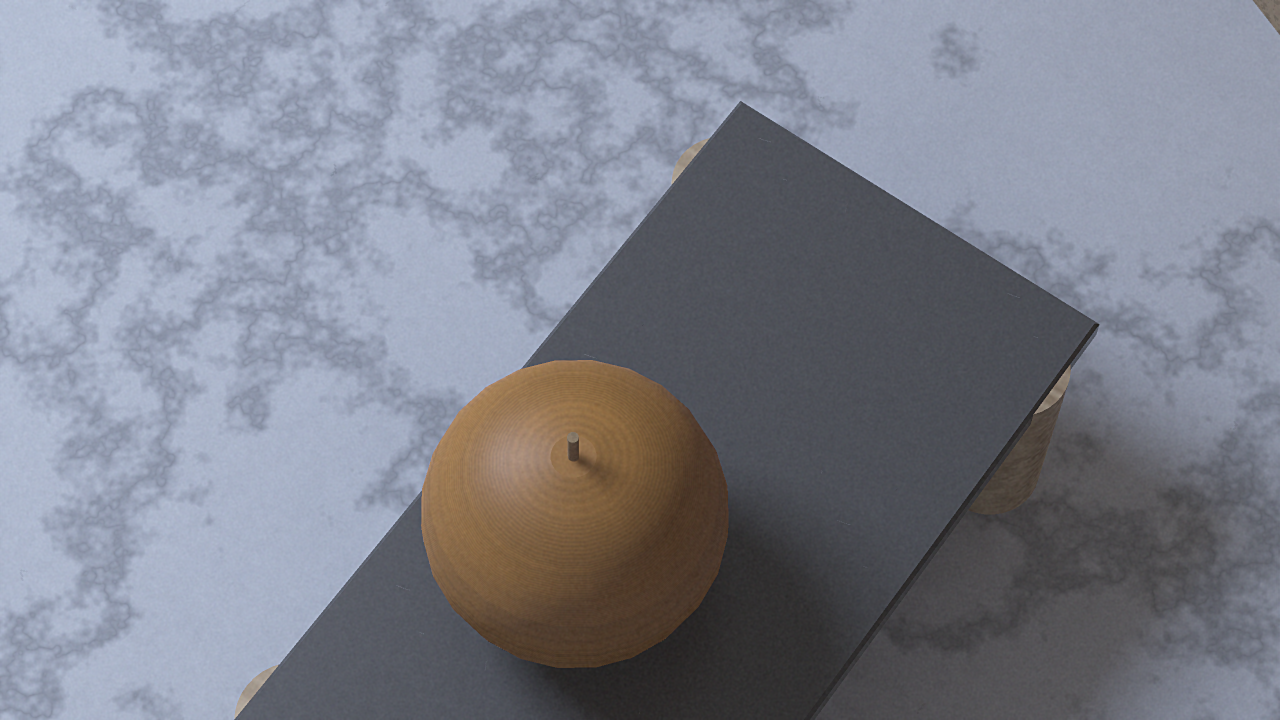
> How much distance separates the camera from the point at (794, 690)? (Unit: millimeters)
718 mm
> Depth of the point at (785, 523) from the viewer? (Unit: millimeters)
736 mm
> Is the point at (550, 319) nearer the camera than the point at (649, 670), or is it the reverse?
the point at (649, 670)
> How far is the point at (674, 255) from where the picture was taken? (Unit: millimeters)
766 mm
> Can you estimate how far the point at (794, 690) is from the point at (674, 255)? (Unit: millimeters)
117 mm
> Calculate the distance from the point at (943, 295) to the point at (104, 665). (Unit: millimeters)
232 mm
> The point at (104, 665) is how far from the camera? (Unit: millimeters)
785 mm
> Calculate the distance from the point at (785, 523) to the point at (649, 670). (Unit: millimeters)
49 mm
